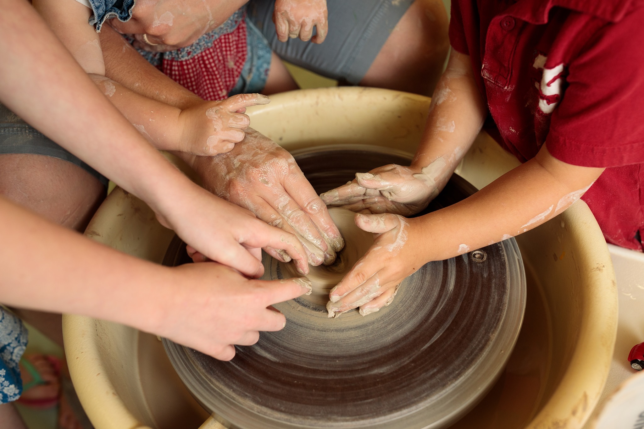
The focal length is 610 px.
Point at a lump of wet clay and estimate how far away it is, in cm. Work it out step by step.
Location: (341, 261)
Opposite edges: (305, 298), (354, 213)
Size in pixels = √((354 − 305)² + (298 − 213)²) = 98 px
True size ≈ 9.0 cm
Depth = focal length × true size ÷ size in pixels = 610 × 9.0 ÷ 98 = 56.0 cm
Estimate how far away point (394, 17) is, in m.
0.742
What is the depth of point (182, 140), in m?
0.597
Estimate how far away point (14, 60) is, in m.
0.435
